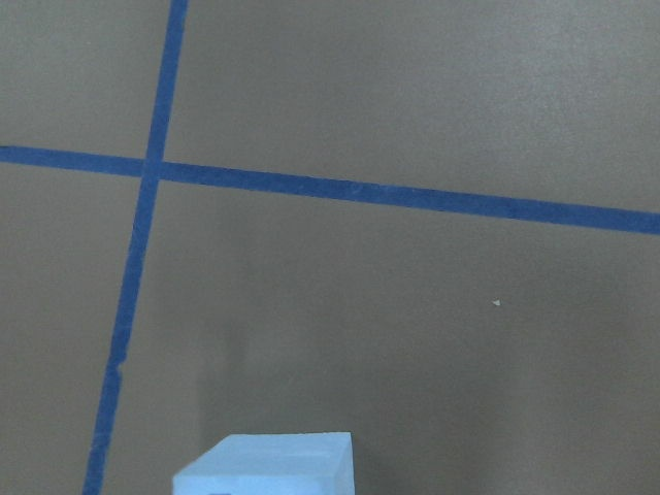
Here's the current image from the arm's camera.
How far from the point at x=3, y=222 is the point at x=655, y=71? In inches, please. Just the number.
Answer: 13.5
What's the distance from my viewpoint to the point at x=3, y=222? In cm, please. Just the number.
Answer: 26.3
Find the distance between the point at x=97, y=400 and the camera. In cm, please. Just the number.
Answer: 24.0
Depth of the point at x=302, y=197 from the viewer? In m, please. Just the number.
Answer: 0.237
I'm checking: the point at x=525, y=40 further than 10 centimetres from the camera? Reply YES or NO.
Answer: YES
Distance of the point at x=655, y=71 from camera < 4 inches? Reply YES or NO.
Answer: NO
